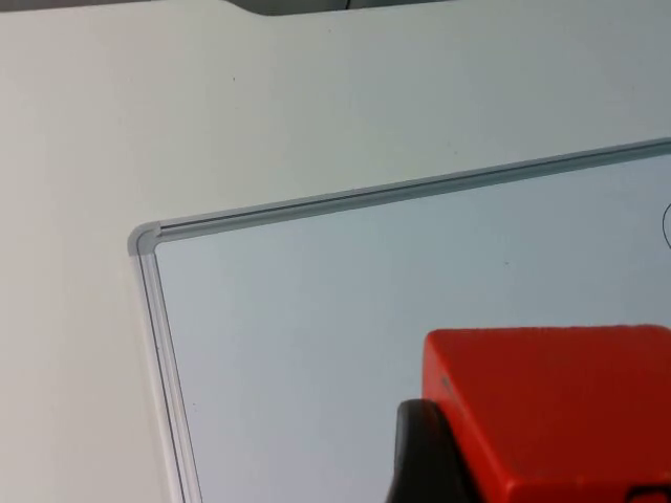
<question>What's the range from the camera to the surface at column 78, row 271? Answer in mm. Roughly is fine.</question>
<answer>About 451 mm.</answer>
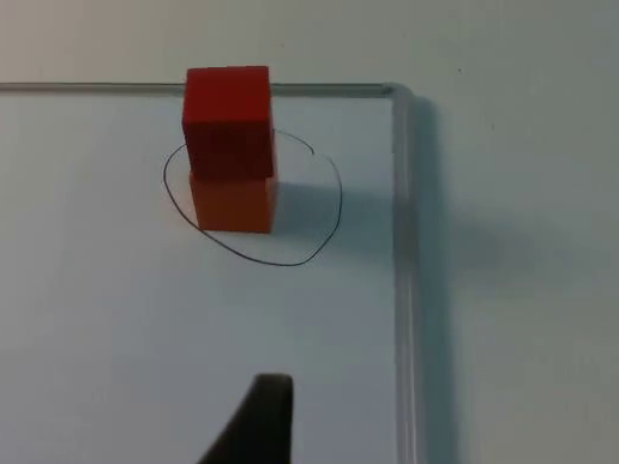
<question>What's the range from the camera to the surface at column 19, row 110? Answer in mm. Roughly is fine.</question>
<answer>About 593 mm.</answer>
